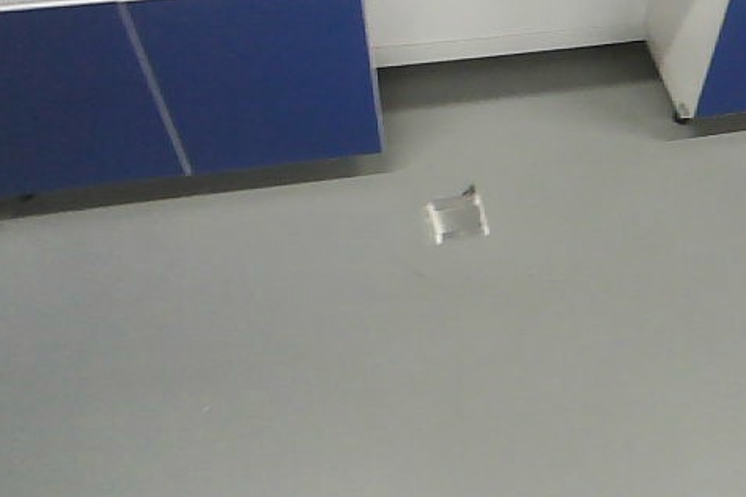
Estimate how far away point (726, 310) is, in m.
1.504
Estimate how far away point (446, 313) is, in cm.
149.7
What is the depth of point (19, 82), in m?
1.318
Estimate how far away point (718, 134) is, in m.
1.784
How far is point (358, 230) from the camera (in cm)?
162.7
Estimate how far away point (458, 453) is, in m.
1.315
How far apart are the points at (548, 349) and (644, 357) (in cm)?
17.8
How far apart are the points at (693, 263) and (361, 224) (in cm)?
69.1
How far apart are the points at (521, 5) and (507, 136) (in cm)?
31.2
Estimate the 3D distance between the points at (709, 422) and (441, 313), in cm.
52.8
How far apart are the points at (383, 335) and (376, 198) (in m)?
0.343
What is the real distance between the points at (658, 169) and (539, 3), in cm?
48.2
